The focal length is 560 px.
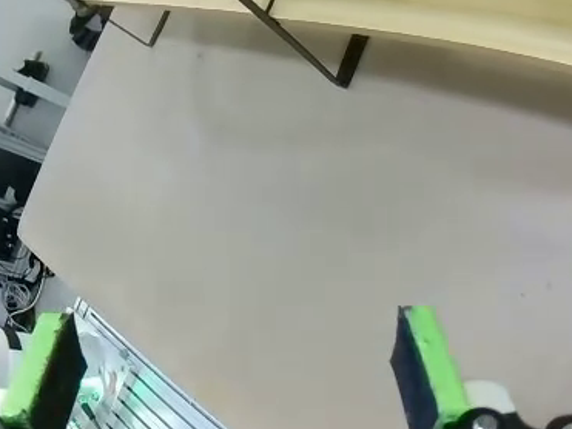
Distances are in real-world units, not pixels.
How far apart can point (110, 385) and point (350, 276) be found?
0.567 m

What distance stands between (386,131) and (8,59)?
360.2cm

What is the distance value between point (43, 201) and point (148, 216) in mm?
314

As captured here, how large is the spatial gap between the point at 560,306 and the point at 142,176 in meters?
0.614

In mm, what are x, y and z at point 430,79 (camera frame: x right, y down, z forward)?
(164, -147, 594)

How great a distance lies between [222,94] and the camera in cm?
77.2

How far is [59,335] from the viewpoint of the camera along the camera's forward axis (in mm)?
131

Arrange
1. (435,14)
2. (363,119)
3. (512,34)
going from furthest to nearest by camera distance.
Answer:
(363,119)
(435,14)
(512,34)

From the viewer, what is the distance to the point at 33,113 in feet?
9.677

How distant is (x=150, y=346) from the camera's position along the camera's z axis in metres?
0.732

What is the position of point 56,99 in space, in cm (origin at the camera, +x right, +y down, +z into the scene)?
(-105.4, -52.2, 236.8)

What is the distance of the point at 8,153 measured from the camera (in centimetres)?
257.0

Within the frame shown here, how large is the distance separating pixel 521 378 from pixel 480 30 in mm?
307

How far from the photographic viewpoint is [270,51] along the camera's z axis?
74.2 cm

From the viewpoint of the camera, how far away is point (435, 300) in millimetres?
536

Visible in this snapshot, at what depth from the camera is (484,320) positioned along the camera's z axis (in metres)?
0.504

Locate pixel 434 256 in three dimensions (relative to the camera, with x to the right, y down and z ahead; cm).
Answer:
(14.9, 4.4, 54.8)

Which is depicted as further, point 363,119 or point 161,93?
point 161,93

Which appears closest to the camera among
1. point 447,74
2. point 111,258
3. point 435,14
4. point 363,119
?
point 435,14

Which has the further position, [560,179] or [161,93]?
[161,93]

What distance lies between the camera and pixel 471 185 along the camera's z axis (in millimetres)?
542

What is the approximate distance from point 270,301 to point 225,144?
23.0 centimetres

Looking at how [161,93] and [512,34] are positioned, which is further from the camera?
[161,93]
